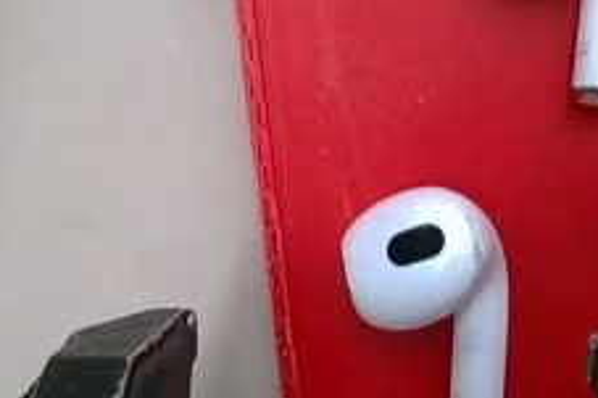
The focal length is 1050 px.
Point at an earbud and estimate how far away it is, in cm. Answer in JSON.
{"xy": [425, 254], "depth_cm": 11.1}
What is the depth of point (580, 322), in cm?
11.9
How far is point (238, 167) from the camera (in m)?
0.118
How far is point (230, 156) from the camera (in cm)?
11.8
